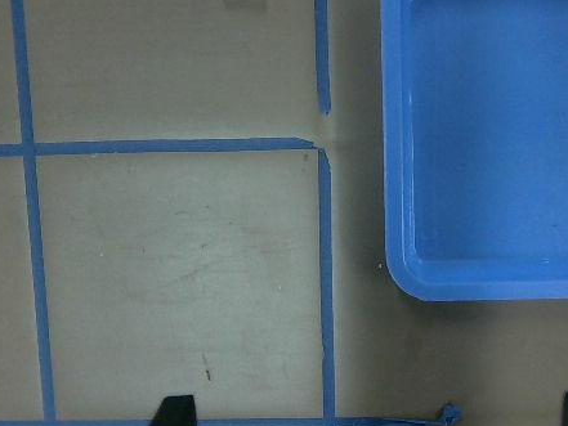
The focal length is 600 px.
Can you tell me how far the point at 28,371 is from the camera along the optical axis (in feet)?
1.772

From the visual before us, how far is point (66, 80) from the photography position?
0.494 meters

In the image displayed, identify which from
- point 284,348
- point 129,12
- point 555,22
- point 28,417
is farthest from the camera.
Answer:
point 28,417

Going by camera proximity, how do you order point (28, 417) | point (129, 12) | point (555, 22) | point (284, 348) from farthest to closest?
point (28, 417), point (284, 348), point (129, 12), point (555, 22)

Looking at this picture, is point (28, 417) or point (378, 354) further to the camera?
point (28, 417)

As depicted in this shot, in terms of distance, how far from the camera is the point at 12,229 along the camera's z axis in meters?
0.520

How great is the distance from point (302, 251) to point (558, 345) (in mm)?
229

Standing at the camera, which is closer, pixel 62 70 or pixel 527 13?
pixel 527 13

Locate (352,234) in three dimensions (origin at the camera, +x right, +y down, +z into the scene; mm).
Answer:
(56, 18, 490)

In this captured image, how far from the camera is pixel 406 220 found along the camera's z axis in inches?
18.26

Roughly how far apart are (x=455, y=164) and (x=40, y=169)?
339 millimetres

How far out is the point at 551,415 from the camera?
0.498 m

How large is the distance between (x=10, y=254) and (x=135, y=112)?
16.1cm

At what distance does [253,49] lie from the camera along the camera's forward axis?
47.3 centimetres

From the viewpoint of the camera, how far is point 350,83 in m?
0.469

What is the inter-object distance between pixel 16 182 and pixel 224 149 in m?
0.176

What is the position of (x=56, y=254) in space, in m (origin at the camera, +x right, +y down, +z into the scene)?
(-0.189, 0.034, 0.520)

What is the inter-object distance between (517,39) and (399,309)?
238mm

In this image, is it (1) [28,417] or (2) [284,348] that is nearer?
(2) [284,348]

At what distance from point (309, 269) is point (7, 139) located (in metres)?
0.270

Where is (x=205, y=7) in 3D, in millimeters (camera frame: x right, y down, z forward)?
(-62, -163, 472)

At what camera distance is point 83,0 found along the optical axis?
481mm

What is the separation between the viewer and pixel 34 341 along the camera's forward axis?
1.755ft
